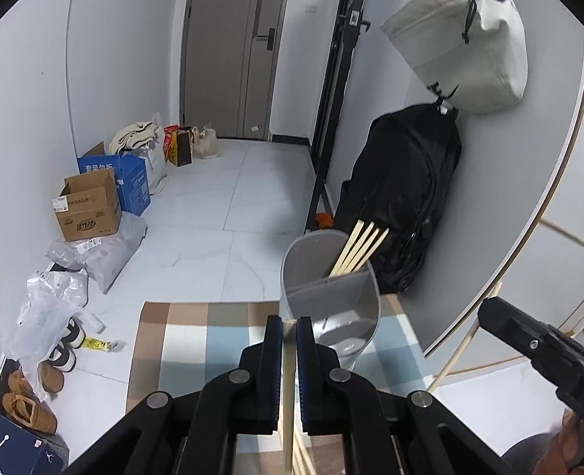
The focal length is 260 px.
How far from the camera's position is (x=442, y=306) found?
1.491 ft

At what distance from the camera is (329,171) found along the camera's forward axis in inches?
59.02

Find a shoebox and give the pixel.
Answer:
(5, 452)

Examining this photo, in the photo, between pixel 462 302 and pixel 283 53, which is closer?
pixel 462 302

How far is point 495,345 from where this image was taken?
420 mm

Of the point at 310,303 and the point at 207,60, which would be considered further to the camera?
the point at 207,60

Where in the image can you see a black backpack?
[398, 208]

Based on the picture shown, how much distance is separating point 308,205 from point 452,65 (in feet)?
4.165

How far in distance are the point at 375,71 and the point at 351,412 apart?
1.119 meters

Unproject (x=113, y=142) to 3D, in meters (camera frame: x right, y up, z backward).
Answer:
(-0.939, 0.530, -1.098)

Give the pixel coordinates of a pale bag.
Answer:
[463, 41]

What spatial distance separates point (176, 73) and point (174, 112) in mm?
395

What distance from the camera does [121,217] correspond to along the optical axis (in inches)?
39.75

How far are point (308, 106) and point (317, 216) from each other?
56.43 inches

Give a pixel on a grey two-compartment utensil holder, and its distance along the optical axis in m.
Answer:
[330,298], 0.288 m

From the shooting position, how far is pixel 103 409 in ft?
1.629

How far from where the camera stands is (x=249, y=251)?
1144 millimetres

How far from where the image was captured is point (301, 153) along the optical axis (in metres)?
2.239

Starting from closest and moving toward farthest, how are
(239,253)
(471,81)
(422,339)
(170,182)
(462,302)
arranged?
(471,81) → (462,302) → (422,339) → (239,253) → (170,182)

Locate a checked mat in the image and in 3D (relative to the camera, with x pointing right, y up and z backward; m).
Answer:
(202, 341), at (-0.130, -0.147, -0.343)

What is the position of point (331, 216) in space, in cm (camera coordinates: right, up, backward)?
(20.1, 11.0, -134.5)

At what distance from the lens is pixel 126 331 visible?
72.5 cm

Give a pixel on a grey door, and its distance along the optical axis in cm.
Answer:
(236, 50), 183.9 cm
